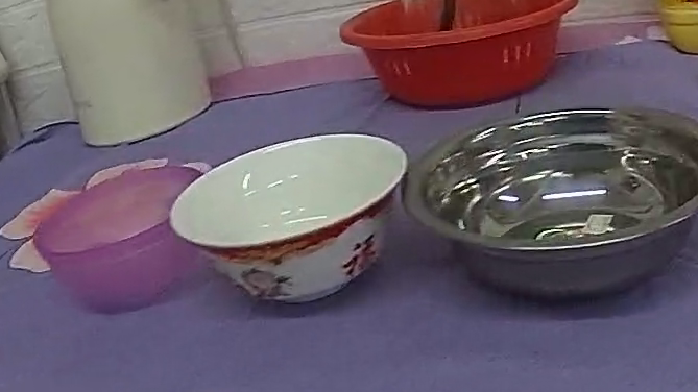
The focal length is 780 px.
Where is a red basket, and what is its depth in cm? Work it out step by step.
Position in the image: (500, 52)
Endpoints: (370, 64), (559, 29)
Size in the image = √((559 - 370)² + (64 - 29)²) = 192 px
Real size ≈ 14.2 cm
Depth = focal length · real size / size in the image = 780 · 14.2 / 192 = 57.7 cm
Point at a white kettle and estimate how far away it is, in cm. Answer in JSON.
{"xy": [128, 52], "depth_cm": 62.1}
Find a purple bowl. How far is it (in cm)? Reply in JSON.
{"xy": [112, 249], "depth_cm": 34.8}
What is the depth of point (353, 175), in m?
0.39
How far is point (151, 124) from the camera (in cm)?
65.0
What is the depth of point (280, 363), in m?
0.32
